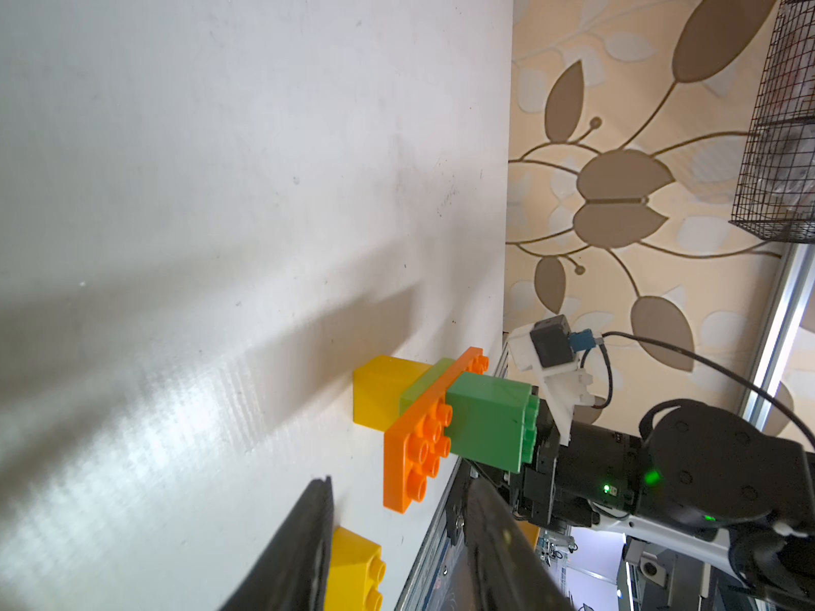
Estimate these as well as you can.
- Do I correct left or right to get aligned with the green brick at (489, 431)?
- Right.
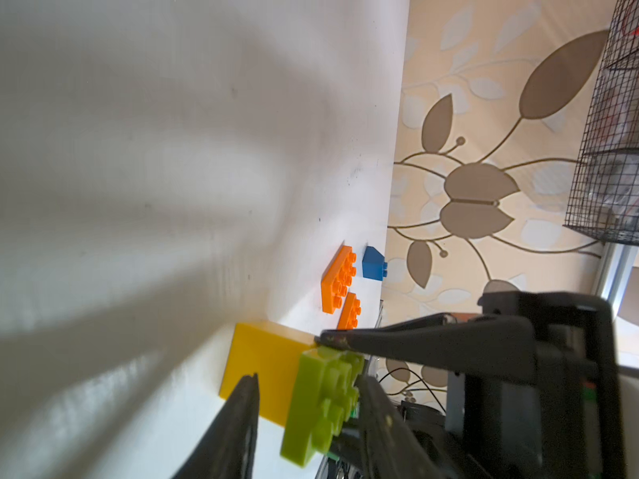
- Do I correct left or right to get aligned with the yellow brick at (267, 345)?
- Left.
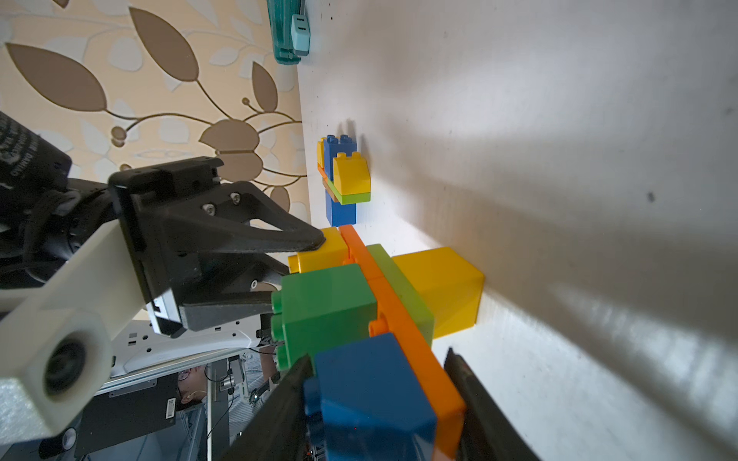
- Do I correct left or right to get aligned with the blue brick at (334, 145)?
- Left.
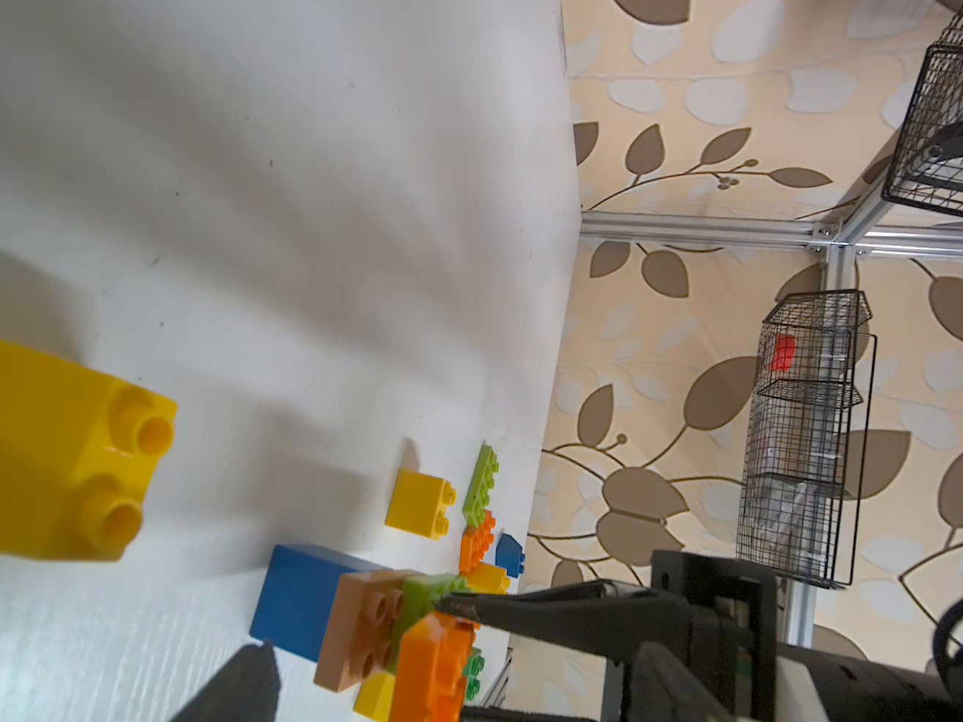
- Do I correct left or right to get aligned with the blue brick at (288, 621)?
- Left.
